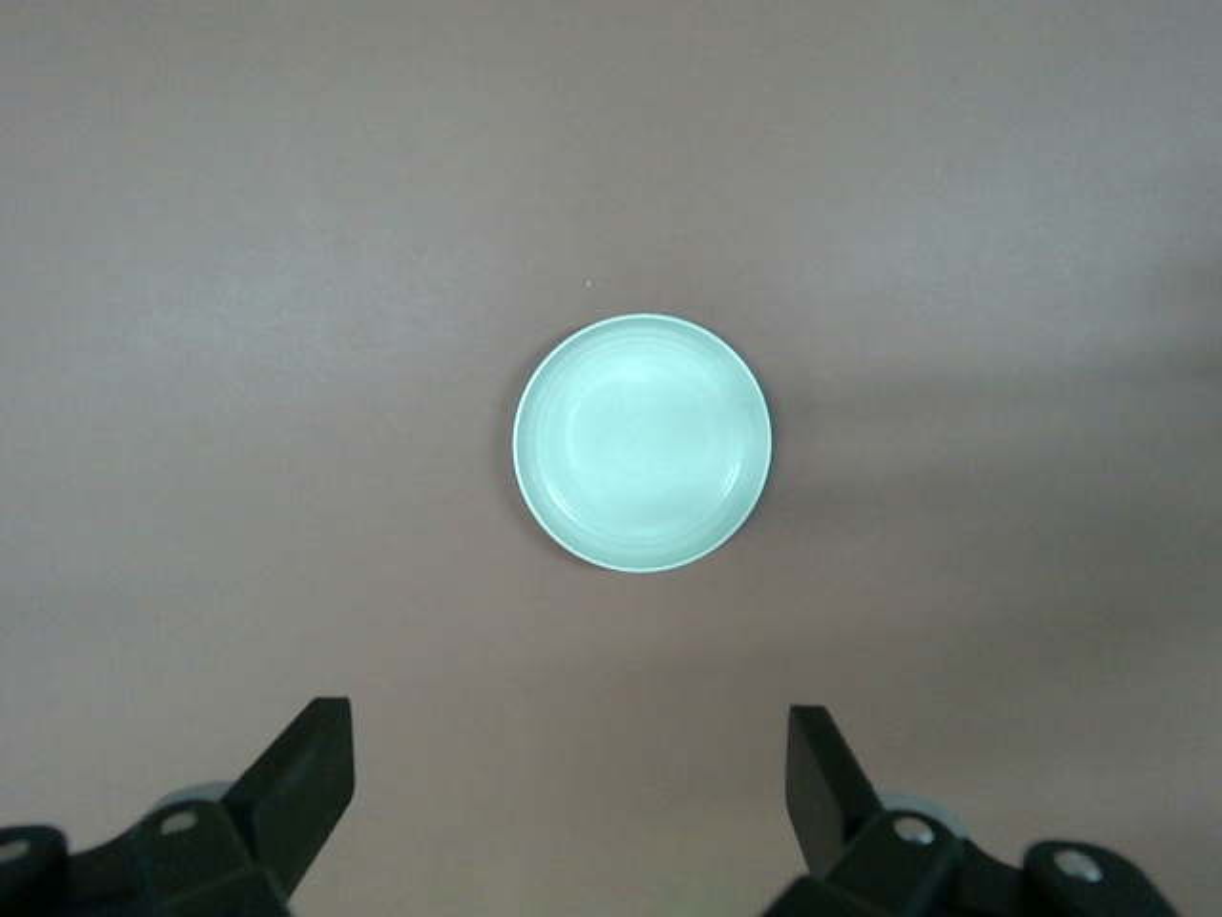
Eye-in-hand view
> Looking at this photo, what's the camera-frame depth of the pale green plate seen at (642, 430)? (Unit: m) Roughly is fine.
0.54 m
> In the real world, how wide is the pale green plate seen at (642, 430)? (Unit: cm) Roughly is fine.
18 cm
